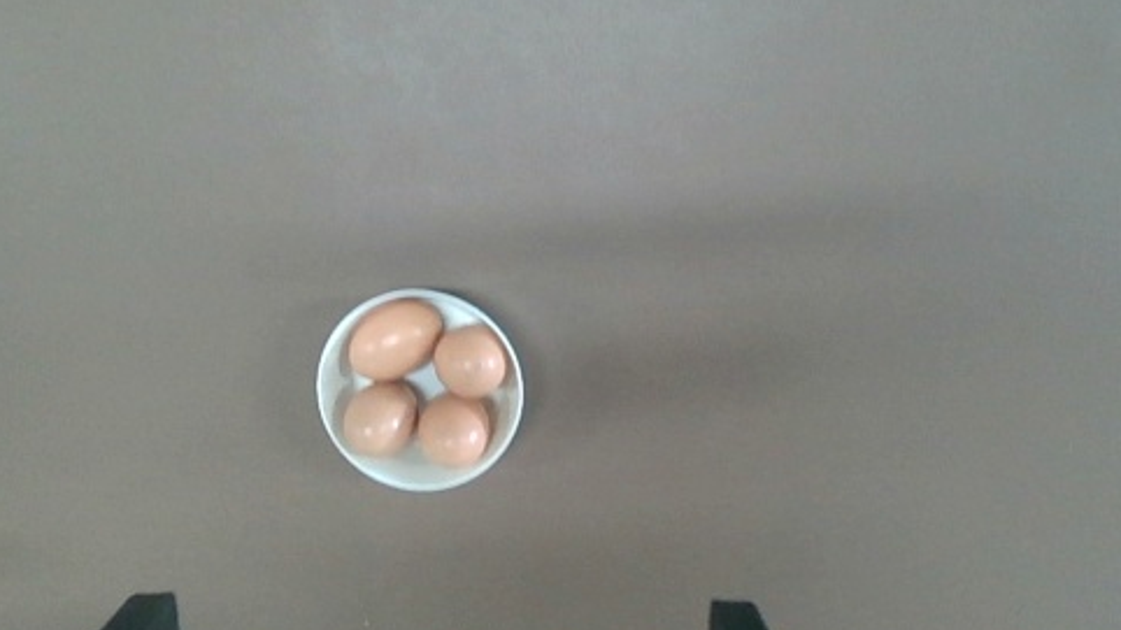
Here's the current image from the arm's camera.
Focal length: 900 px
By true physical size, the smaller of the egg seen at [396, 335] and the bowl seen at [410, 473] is the egg.
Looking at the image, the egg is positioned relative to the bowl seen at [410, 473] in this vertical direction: up.
